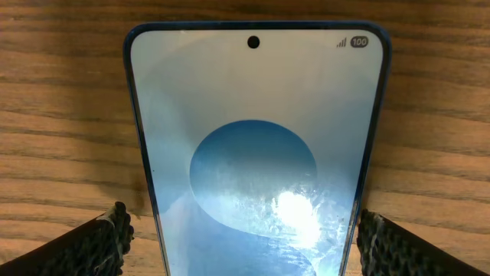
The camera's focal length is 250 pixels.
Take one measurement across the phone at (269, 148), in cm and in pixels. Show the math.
Actual size: about 8.1 cm
Edges: (141, 148), (370, 148)
Size in pixels = 370 - 141 = 229 px
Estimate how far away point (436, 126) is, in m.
0.085
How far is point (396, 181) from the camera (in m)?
0.094
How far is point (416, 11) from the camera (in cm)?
7.1
